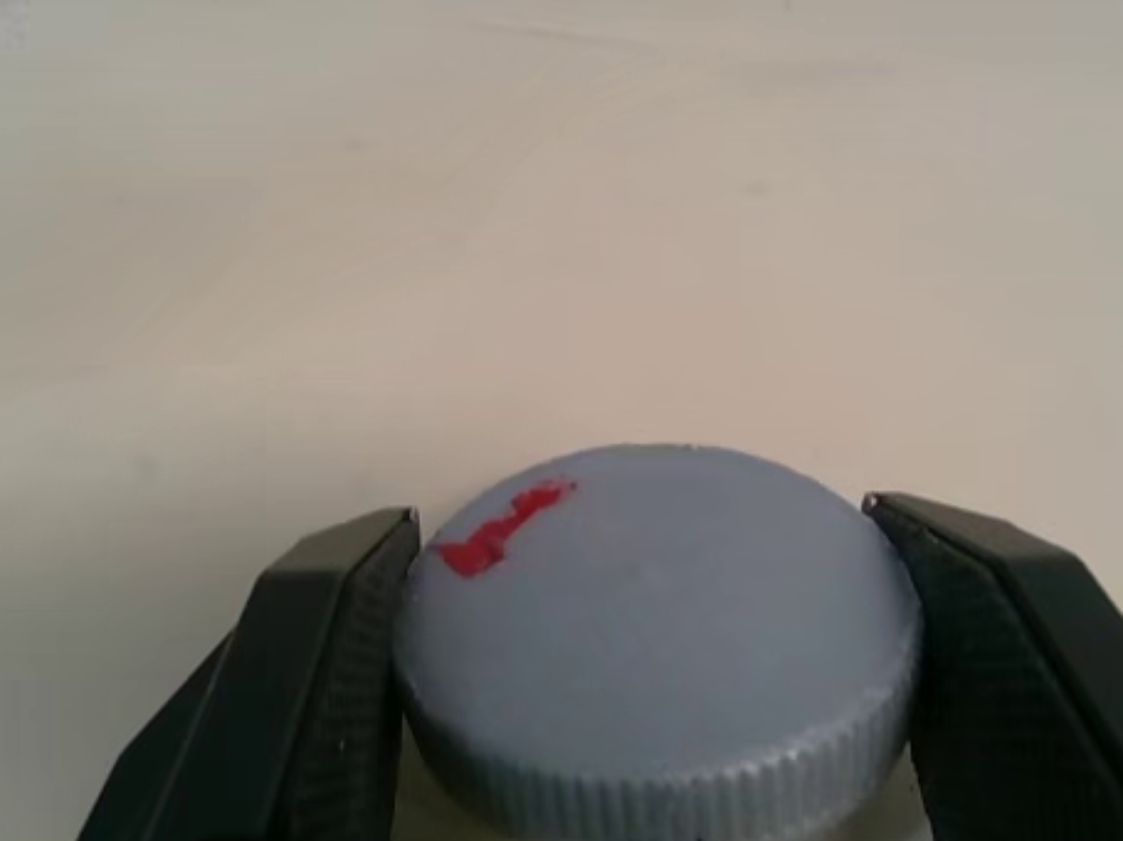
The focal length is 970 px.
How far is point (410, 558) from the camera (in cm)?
9.6
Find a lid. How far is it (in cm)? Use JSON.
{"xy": [655, 632], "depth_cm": 8.0}
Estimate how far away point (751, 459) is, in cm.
9.8
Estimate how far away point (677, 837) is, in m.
0.070
